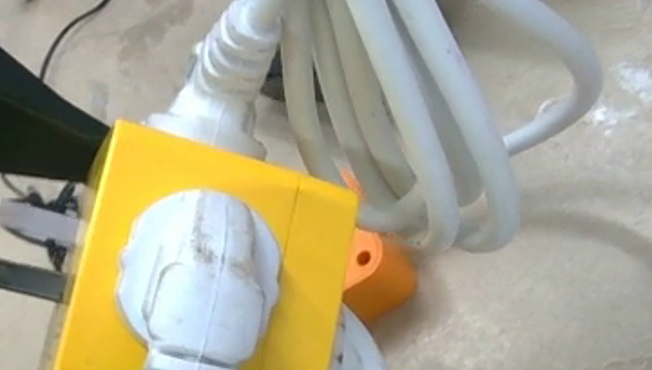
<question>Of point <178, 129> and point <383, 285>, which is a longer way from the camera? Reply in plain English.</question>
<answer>Point <383, 285> is further away.</answer>
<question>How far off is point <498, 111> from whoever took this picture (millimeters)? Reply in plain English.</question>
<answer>About 319 millimetres.</answer>
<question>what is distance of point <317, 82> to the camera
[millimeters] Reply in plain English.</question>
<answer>Close to 183 millimetres.</answer>
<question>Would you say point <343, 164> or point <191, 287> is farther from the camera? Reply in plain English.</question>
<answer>Point <343, 164> is the more distant one.</answer>
